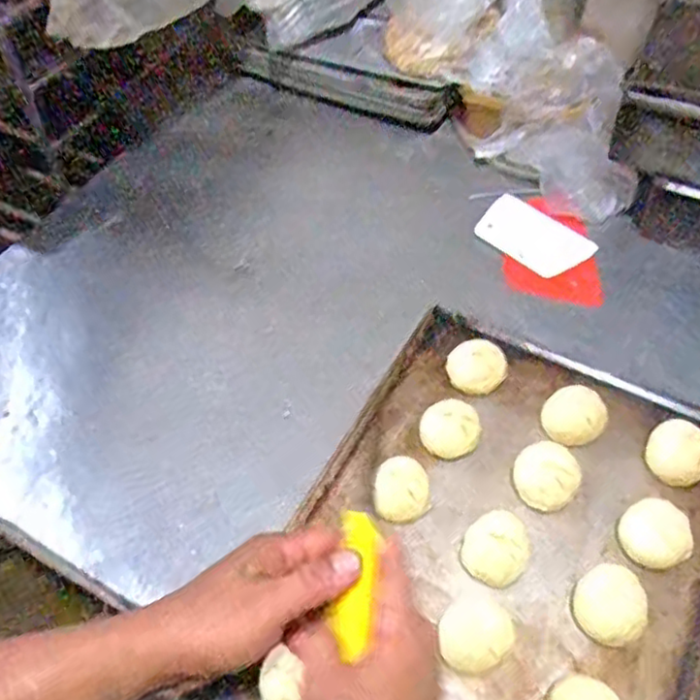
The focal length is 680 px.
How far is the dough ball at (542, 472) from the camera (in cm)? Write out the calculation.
Edge pixels: (546, 440), (546, 512)
Physical size: about 6.2 cm
Size in the image = 512 - 440 = 72 px
Depth = focal length * physical size / size in the image = 680 * 6.2 / 72 = 58.6 cm
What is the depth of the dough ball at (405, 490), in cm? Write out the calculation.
Edge pixels: (401, 455), (401, 524)
Physical size: about 5.8 cm
Size in the image = 524 - 455 = 69 px
Depth = focal length * physical size / size in the image = 680 * 5.8 / 69 = 57.2 cm
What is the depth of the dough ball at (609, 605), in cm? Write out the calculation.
Edge pixels: (610, 563), (610, 647)
Physical size: about 6.5 cm
Size in the image = 647 - 563 = 84 px
Depth = focal length * physical size / size in the image = 680 * 6.5 / 84 = 52.6 cm
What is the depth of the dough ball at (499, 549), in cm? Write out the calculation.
Edge pixels: (494, 509), (494, 588)
Physical size: about 6.3 cm
Size in the image = 588 - 509 = 79 px
Depth = focal length * physical size / size in the image = 680 * 6.3 / 79 = 54.2 cm
